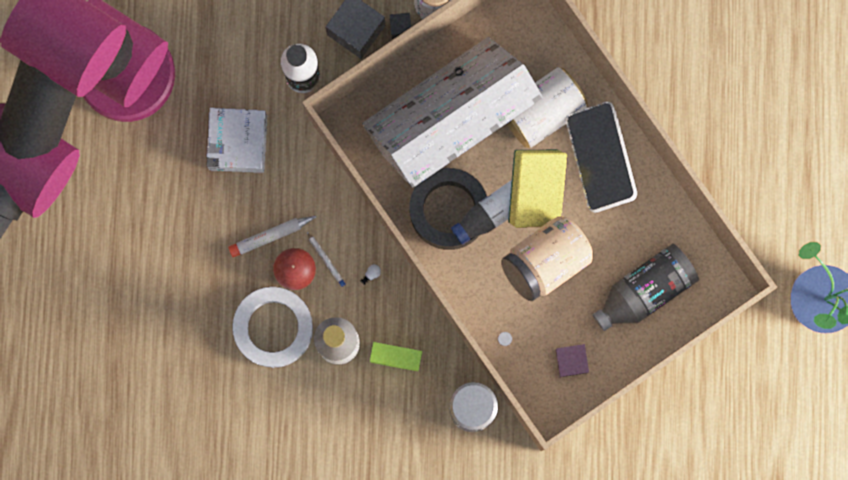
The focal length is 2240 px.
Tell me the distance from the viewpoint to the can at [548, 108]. About 3.23 m.
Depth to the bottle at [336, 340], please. About 3.11 m.
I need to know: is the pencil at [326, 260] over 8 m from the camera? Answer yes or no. No.
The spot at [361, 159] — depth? About 3.30 m.
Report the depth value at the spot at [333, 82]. About 3.19 m.
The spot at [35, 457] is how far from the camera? About 3.25 m.
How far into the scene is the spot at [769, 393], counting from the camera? About 3.26 m.
